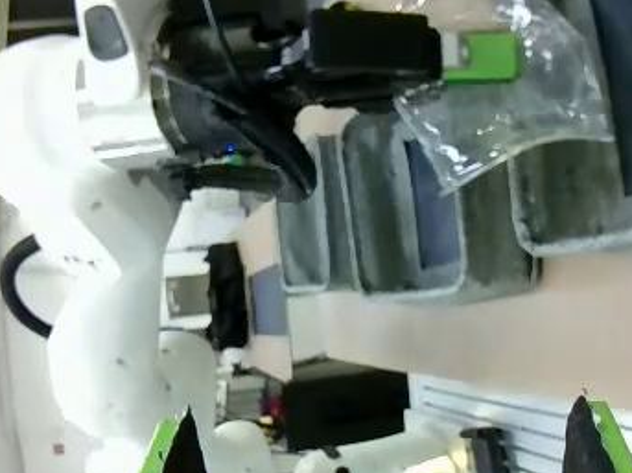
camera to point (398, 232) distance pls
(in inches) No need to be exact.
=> 33 inches
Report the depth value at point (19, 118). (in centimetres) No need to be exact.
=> 36 centimetres
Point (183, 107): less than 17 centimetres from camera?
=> No
